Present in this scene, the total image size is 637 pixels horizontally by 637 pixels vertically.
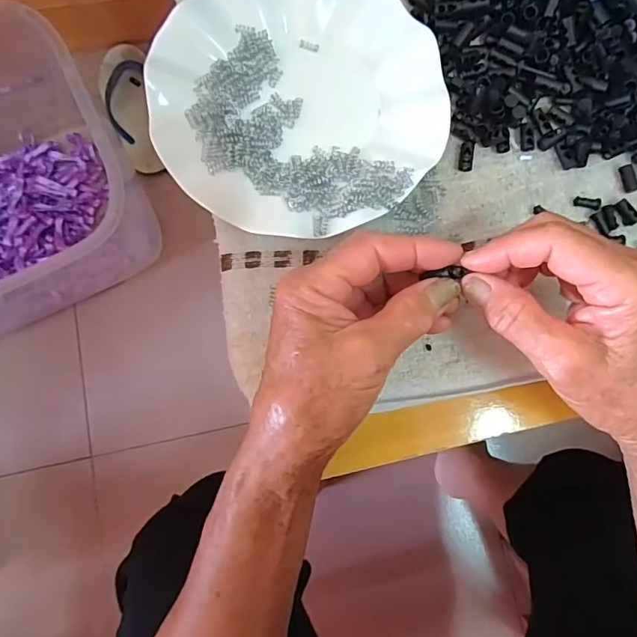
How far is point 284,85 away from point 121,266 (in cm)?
57.1

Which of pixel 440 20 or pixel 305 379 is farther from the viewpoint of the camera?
pixel 440 20

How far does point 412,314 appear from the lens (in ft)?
0.765

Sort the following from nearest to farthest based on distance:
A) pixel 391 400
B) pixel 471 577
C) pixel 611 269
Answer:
pixel 611 269
pixel 391 400
pixel 471 577

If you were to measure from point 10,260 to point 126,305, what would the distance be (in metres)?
0.176

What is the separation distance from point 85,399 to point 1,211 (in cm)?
31.6

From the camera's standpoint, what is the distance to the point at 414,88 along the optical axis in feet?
0.987

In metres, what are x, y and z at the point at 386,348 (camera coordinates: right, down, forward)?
(0.032, 0.013, 0.223)

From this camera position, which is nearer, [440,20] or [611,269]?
[611,269]

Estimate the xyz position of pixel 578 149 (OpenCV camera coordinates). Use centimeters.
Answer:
(17.3, -11.2, 29.7)

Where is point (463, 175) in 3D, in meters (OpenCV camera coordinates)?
(0.099, -0.097, 0.311)

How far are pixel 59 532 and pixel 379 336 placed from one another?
0.752 meters

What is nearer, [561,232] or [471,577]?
[561,232]

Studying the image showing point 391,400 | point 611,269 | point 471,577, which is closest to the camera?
point 611,269

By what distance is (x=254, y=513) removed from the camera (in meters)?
0.240

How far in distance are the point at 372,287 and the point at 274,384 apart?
0.085 meters

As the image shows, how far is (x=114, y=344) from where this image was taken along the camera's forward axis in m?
0.808

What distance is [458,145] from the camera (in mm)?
309

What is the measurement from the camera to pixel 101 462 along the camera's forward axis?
79.3cm

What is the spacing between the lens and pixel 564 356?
8.29 inches

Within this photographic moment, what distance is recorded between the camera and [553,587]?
0.506 metres

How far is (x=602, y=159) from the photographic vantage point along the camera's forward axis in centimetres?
30.4

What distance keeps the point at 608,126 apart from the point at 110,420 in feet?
2.550
